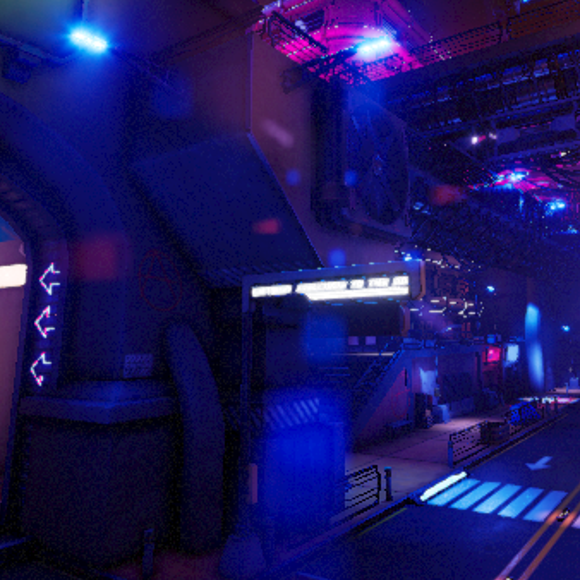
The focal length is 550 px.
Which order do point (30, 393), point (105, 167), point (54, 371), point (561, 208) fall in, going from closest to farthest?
point (105, 167) < point (54, 371) < point (30, 393) < point (561, 208)

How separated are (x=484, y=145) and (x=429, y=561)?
63.8 ft

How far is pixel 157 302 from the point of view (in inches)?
683

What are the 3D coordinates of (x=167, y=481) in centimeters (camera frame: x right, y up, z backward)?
(-337, -525, -1700)

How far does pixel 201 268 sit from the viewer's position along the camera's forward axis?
1832 cm

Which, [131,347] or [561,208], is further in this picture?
[561,208]

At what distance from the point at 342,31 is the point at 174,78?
3471 cm

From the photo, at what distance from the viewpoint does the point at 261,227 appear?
1564cm

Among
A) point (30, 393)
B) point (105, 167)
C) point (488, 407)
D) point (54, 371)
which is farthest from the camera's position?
point (488, 407)

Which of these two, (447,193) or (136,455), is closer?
(136,455)

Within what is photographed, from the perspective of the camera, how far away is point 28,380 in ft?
63.0

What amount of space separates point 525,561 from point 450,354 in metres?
25.9

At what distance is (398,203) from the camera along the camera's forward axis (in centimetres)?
1777

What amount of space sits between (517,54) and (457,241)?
10260 mm

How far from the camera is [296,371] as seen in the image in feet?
62.5

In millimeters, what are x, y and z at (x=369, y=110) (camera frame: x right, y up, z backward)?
(2568, 5783, -16741)

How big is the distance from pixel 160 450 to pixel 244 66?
1094 cm

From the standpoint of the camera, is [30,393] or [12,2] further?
[30,393]

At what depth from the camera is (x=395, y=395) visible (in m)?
32.8

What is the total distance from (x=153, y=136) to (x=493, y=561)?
48.5 feet

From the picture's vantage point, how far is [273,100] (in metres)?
14.1

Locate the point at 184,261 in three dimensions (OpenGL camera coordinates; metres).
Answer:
(-3.33, 1.05, -18.21)

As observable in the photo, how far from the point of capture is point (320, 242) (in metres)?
15.4
